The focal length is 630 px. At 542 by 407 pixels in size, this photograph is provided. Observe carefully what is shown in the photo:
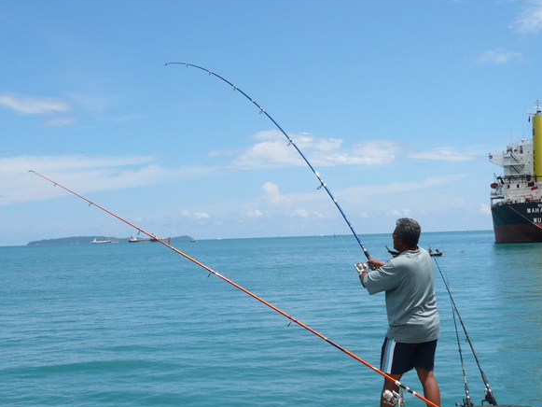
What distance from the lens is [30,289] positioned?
4064 cm

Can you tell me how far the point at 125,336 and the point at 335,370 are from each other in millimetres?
8378

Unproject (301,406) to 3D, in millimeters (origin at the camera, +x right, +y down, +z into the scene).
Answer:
(486, 3207, 9848)

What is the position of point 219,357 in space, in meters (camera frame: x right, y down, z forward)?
(-1.18, 3.53, 14.46)

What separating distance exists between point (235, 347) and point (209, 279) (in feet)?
90.5

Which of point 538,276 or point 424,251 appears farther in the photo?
point 538,276

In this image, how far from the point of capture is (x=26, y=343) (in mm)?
18229

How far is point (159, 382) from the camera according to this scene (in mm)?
12144

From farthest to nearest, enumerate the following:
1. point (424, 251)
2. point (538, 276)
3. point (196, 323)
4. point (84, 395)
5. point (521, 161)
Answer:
1. point (521, 161)
2. point (538, 276)
3. point (196, 323)
4. point (84, 395)
5. point (424, 251)

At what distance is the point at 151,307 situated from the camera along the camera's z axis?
26.6m

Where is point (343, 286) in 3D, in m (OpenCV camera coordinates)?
(3.91, 4.45, 33.77)

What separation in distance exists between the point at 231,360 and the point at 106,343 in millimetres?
5140

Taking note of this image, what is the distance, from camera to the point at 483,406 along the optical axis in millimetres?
5003

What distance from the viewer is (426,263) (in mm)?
5014

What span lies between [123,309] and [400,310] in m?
22.8

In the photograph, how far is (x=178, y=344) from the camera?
16.5m

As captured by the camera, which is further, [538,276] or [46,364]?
[538,276]

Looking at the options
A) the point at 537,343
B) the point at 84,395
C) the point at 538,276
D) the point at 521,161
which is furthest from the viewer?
the point at 521,161

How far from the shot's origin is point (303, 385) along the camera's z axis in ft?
36.6

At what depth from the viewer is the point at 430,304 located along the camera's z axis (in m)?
5.04

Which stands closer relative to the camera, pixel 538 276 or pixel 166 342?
pixel 166 342

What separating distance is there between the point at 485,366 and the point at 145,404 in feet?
21.1

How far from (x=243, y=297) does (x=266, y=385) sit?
1790cm
